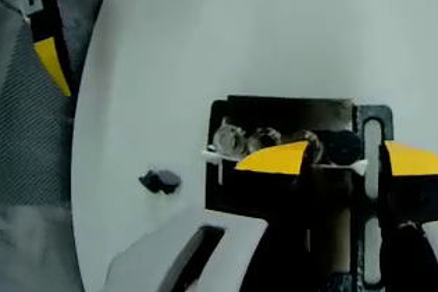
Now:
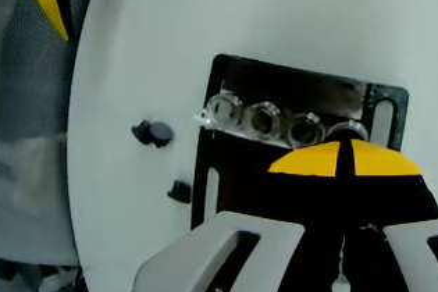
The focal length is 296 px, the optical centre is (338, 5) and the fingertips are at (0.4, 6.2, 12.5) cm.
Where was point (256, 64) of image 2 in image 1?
[251, 99]
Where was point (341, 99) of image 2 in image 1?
[331, 116]
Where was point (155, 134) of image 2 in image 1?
[163, 180]
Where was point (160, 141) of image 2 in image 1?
[169, 187]
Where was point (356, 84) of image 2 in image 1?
[343, 101]
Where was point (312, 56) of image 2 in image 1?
[298, 86]
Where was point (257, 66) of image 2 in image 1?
[252, 100]
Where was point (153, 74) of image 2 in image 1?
[155, 126]
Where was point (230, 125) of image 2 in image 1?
[236, 153]
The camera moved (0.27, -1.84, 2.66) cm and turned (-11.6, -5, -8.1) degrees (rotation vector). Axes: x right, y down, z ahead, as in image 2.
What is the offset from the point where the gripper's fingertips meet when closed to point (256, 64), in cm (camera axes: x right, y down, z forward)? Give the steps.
In image 1: (251, 99)
Lens distortion: small
Corrected for the turn = (251, 99) rotated by (11.6, 5, 8.1) degrees = (274, 25)
Parallax in y = 25 - 64 = -39 px
Pixels from centre = 25 - 5 = 20 px
Depth = (focal length * move down - pixels from centre * move ahead) / parallax = (296 * (-1.84) - 20 * 2.66) / (-39) = (-544.64 - 53.2) / (-39) = -597.84 / (-39) = 15.3 cm
Right of the camera ≈ -4.4 cm
Down from the camera ≈ 3.2 cm
Offset = (right, down, depth) - fingertips = (-4.4, 3.2, 15.3) - (0.4, 6.2, 12.5) = (-4.8, -3.0, 2.8) cm
Would the fingertips close on that exact spot? no
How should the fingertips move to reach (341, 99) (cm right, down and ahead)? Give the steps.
In image 1: (331, 116)
Lens distortion: small
Corrected for the turn = (331, 116) rotated by (11.6, 5, 8.1) degrees = (346, 52)
Parallax in y = 52 - 99 = -47 px
Pixels from centre = 52 - 5 = 47 px
Depth = (focal length * move down - pixels from centre * move ahead) / parallax = (296 * (-1.84) - 47 * 2.66) / (-47) = (-544.64 - 125.02) / (-47) = -669.66 / (-47) = 14.2 cm
Right of the camera ≈ 0.1 cm
Down from the camera ≈ 4.7 cm
Offset = (right, down, depth) - fingertips = (0.1, 4.7, 14.2) - (0.4, 6.2, 12.5) = (-0.3, -1.5, 1.7) cm
Would the fingertips close on that exact spot? no
